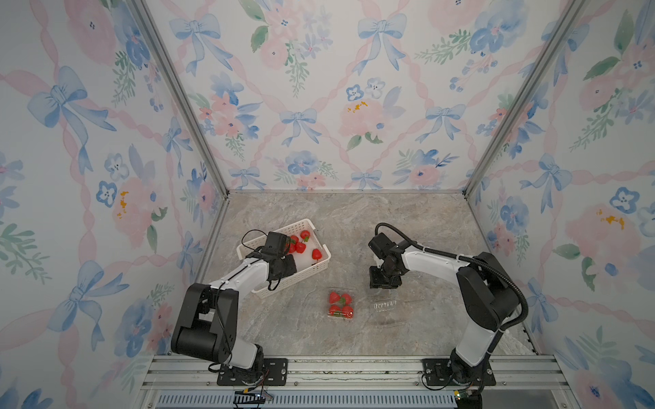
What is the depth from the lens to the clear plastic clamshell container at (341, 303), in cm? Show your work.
True span ≈ 9.8 cm
Edge pixels: (327, 303), (355, 303)
Span in the image = 355 - 327 = 28 px
Focal length ≈ 250 px
Distance = focal length × true span / span in the image = 250 × 9.8 / 28 = 87.5 cm
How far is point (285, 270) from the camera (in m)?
0.823
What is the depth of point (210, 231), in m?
1.153
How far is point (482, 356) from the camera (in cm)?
61.7
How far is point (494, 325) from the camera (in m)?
0.481
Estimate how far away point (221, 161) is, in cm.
113.3
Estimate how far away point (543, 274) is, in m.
0.826
